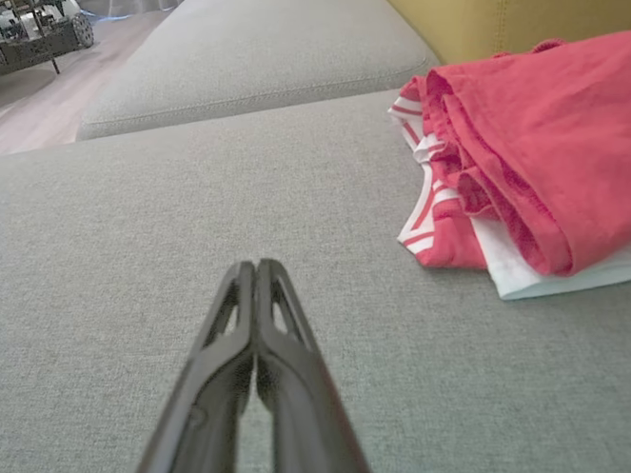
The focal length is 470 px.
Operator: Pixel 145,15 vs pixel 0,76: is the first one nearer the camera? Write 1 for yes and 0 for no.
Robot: 0
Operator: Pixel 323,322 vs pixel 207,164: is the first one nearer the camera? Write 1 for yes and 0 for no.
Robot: 1
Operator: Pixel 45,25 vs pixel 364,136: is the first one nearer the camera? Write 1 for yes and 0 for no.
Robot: 0
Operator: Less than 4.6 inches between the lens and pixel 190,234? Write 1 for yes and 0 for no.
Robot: 0
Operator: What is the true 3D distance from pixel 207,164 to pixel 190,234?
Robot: 3.7 inches
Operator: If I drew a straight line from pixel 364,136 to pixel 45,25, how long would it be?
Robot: 112.2 inches
